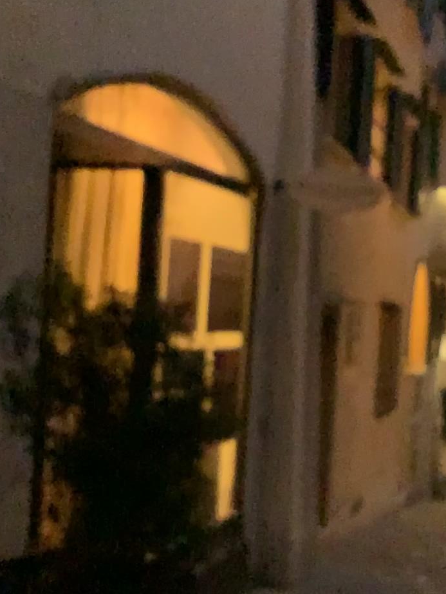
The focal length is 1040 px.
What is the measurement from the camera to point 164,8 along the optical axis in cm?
491

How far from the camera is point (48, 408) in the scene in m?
3.63

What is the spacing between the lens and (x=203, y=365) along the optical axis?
3.90 metres

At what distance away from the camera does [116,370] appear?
11.8ft

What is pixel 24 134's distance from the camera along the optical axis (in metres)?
4.03

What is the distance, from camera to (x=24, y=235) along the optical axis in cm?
406

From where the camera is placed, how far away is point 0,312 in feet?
12.5

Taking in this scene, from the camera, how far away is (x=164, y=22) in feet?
16.1
